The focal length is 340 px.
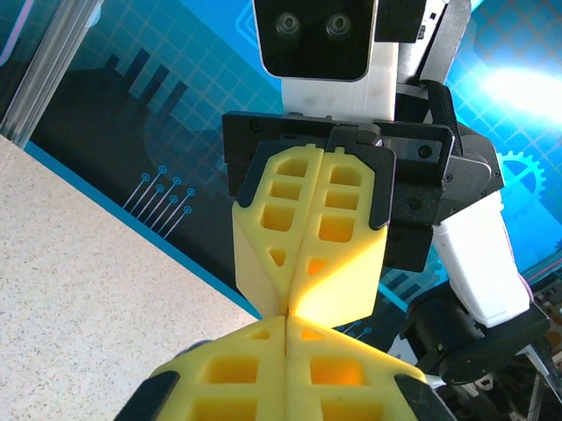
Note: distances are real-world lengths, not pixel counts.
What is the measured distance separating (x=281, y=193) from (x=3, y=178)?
2.196 ft

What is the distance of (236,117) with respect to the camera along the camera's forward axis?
0.151m

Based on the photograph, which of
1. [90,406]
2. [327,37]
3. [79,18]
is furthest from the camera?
[79,18]

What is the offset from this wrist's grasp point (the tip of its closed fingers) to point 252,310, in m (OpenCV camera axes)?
(-0.068, 0.204, 0.711)

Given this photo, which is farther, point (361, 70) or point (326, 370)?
point (361, 70)

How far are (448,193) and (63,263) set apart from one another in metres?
0.572

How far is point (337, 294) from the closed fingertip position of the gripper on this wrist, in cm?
1.9

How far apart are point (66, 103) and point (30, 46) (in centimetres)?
11.4

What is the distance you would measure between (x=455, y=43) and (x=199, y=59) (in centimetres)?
51.8

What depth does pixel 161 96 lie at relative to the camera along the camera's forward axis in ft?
2.131

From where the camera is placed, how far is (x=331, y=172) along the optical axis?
0.396 ft

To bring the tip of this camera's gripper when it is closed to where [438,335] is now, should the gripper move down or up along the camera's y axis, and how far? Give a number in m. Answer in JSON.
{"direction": "down", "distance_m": 0.106}

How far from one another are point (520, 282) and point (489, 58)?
431 mm

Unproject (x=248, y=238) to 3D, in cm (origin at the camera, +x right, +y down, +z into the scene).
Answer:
(-1.0, 0.9, 10.4)

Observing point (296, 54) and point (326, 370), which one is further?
point (296, 54)

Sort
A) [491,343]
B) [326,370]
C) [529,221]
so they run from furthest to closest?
[529,221] → [491,343] → [326,370]

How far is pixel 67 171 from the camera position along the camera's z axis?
71.5cm

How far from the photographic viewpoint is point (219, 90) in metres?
0.638

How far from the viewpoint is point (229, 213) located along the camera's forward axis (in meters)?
0.740

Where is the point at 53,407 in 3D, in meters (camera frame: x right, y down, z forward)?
(-0.273, 0.237, 0.405)

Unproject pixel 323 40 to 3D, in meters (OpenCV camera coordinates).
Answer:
(0.016, -0.063, 0.126)

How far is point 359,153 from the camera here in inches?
4.98

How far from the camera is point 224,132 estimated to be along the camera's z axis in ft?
0.511

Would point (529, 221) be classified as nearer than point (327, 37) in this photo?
No

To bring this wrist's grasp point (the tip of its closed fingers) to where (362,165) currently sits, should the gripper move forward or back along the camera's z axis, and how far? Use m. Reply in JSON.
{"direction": "forward", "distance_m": 0.029}

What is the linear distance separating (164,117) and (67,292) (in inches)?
14.02

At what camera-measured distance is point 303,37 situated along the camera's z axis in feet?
0.415
